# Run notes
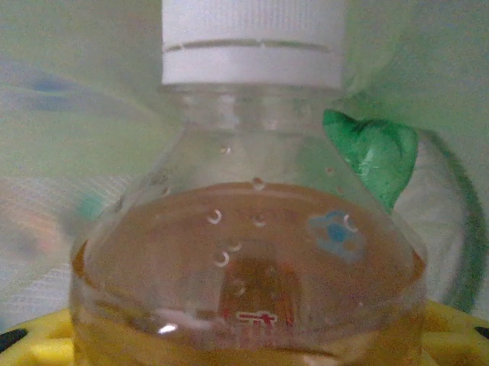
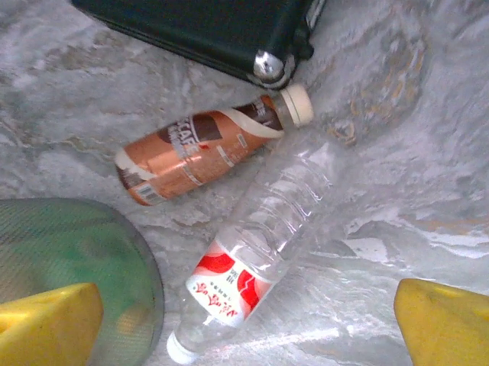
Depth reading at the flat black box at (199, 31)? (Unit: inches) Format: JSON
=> {"result_in": 8.4}
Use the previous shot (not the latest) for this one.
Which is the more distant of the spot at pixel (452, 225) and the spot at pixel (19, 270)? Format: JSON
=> {"result": "spot at pixel (19, 270)"}
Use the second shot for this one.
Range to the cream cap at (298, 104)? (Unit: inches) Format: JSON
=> {"result_in": 9.1}
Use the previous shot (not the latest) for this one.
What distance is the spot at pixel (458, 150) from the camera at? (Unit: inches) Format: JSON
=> {"result_in": 7.3}
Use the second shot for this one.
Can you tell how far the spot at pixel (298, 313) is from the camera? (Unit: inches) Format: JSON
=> {"result_in": 10.5}
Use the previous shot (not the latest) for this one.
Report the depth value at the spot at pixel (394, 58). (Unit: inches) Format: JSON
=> {"result_in": 7.3}
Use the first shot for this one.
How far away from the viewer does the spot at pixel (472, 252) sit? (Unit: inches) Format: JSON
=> {"result_in": 7.6}
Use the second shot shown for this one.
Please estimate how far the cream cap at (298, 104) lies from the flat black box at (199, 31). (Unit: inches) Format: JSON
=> {"result_in": 3.5}
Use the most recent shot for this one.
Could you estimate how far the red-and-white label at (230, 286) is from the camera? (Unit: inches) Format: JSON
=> {"result_in": 8.5}
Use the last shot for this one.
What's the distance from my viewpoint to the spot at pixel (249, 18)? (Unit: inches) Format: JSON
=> {"result_in": 8.0}
